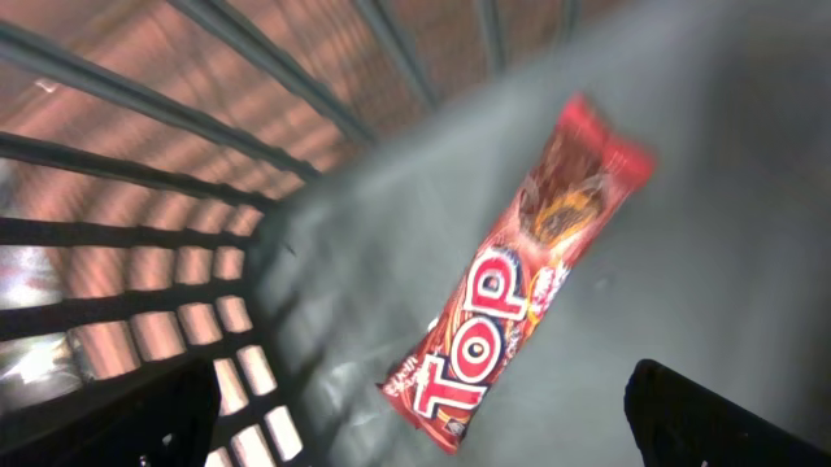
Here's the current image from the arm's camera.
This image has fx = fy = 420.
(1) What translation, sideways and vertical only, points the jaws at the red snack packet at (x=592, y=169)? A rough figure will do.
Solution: 86mm to the right and 10mm up in the gripper's own frame.
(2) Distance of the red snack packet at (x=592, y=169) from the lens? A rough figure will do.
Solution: It's roughly 206mm from the lens.
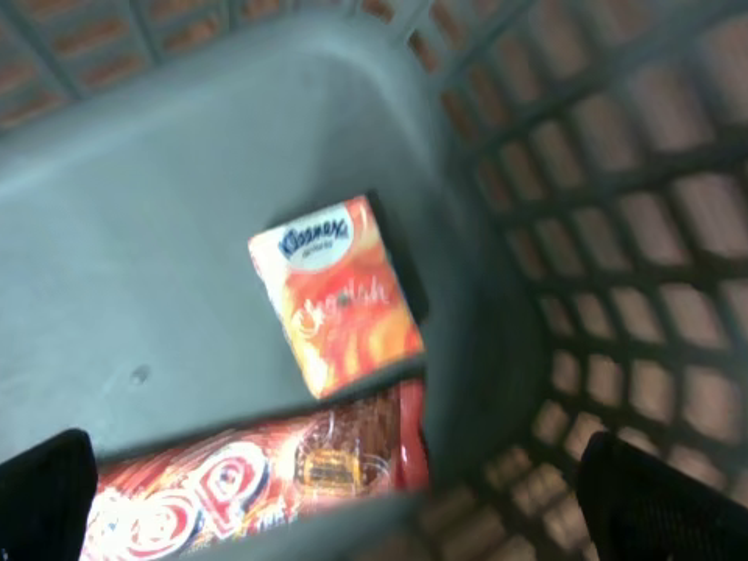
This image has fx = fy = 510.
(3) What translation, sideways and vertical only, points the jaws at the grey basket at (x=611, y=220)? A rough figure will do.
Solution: 104mm to the right and 10mm up in the gripper's own frame.
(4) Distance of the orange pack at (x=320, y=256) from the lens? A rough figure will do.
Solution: It's roughly 213mm from the lens.
